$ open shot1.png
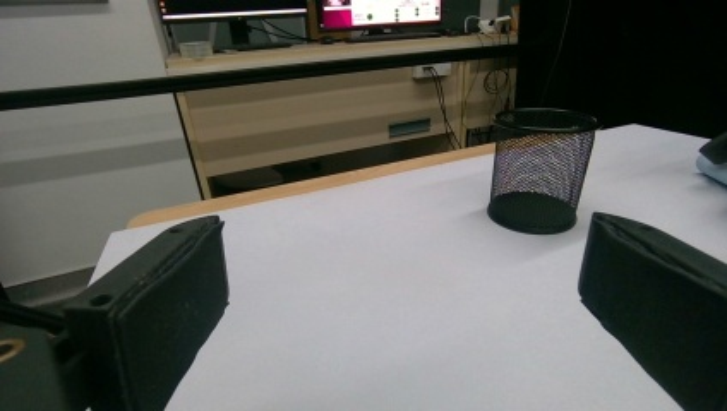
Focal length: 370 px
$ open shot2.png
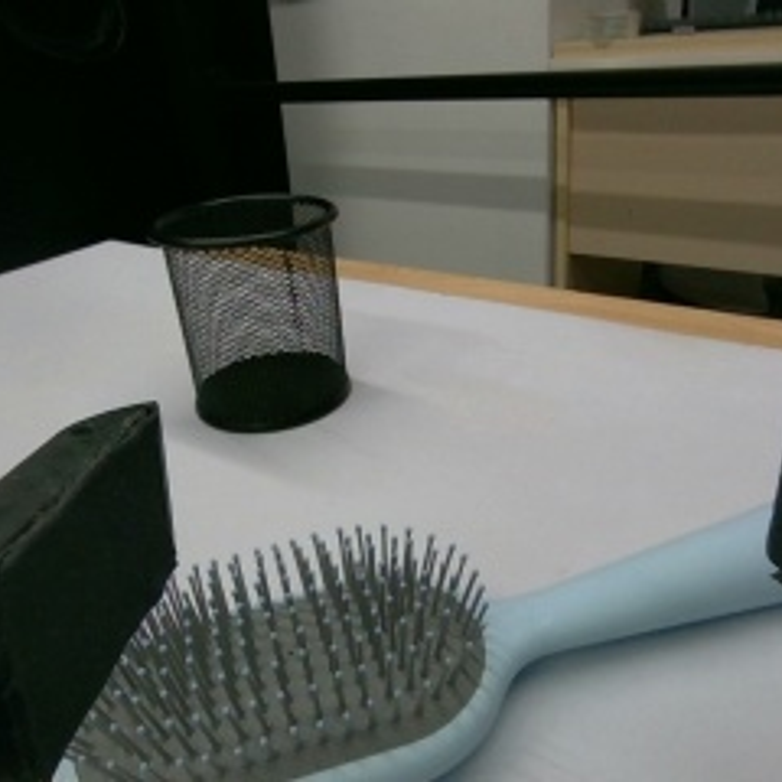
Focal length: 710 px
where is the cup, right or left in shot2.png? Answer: Left.
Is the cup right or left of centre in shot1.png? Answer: Right.
